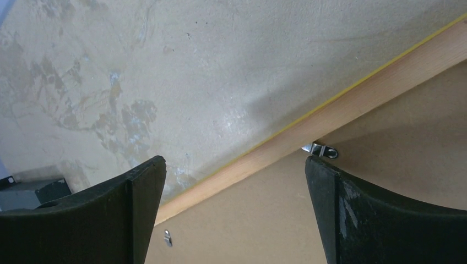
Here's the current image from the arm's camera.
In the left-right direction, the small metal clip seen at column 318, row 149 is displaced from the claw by 5.4 cm to the right.
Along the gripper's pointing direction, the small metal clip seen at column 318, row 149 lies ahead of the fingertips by 0.9 cm.
